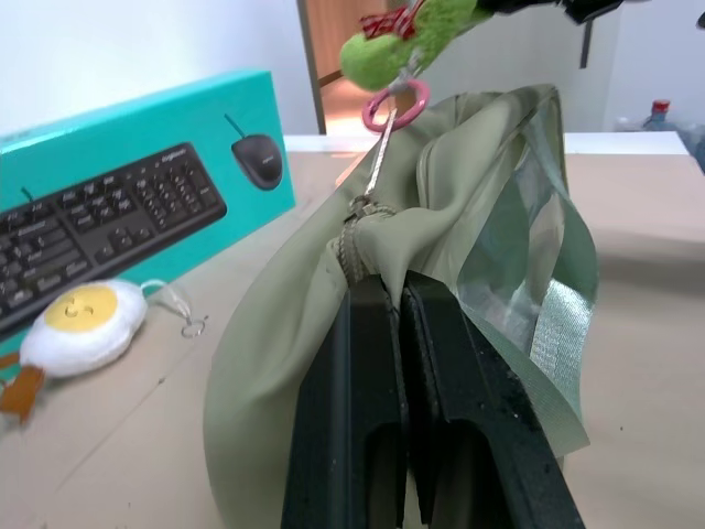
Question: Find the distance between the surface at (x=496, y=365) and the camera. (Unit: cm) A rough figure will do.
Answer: Approx. 7 cm

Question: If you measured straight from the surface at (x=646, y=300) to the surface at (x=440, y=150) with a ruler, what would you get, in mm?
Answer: Approx. 258 mm

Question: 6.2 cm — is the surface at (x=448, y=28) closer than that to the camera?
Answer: Nope

